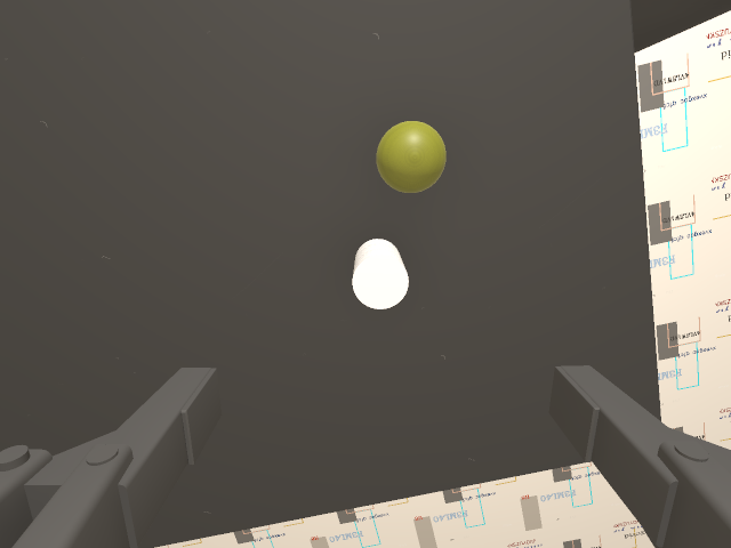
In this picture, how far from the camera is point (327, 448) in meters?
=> Around 0.304 m.
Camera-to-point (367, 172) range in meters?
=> Depth: 0.257 m.
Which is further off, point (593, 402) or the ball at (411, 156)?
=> That's the ball at (411, 156).
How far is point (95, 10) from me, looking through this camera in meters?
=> Approximately 0.235 m.
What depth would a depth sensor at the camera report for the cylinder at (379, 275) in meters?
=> Around 0.217 m.
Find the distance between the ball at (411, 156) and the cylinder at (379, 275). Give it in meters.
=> Around 0.065 m, point to point.
